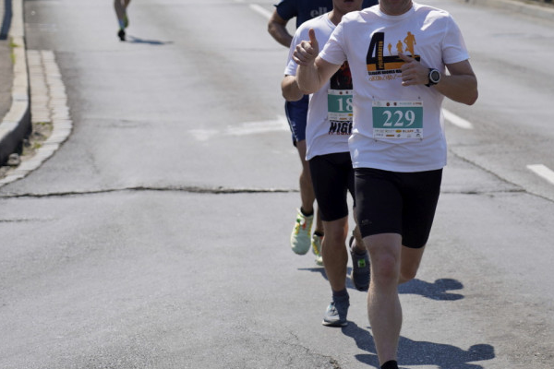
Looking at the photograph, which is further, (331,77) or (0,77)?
(0,77)

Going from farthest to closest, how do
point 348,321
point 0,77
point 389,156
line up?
point 0,77
point 348,321
point 389,156

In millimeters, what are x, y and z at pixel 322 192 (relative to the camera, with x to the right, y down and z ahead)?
(236, 40, 6306)

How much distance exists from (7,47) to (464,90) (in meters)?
13.5

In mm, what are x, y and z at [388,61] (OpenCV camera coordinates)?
(496, -549, 5430)

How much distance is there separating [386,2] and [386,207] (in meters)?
0.92

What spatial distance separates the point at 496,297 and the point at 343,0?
1.90 metres

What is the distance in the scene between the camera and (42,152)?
11.6 metres

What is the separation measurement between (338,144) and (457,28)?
95cm

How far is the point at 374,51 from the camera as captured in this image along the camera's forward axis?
17.9 feet

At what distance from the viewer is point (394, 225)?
5.37 metres

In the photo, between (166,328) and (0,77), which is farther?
(0,77)

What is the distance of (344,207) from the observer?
6318mm

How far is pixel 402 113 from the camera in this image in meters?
5.40

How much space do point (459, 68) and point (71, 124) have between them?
8081 mm

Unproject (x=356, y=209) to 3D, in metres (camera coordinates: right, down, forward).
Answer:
(0.36, 0.11, 5.50)

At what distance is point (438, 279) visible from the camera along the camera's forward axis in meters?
7.26

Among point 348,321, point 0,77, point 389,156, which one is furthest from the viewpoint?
point 0,77

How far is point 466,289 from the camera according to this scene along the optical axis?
704 cm

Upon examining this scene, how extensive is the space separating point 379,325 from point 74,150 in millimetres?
6868

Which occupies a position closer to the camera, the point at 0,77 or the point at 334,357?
the point at 334,357

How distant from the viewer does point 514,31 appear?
21.3m

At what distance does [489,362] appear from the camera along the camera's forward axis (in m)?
5.74
